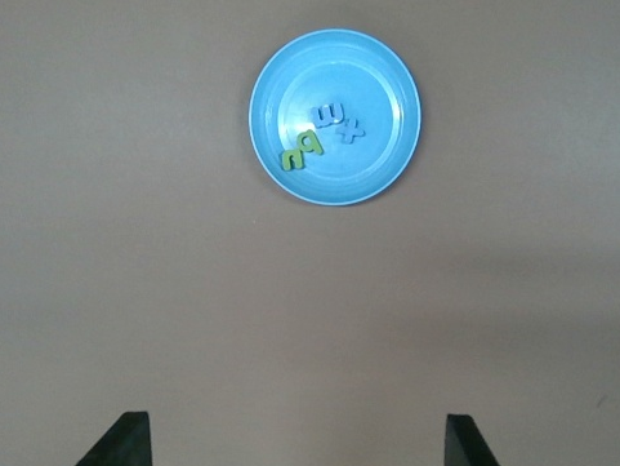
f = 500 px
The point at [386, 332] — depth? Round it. 0.63m
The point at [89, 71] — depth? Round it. 0.62m
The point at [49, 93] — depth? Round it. 0.63m
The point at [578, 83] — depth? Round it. 0.58m
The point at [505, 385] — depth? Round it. 0.62m
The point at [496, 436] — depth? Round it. 0.63m
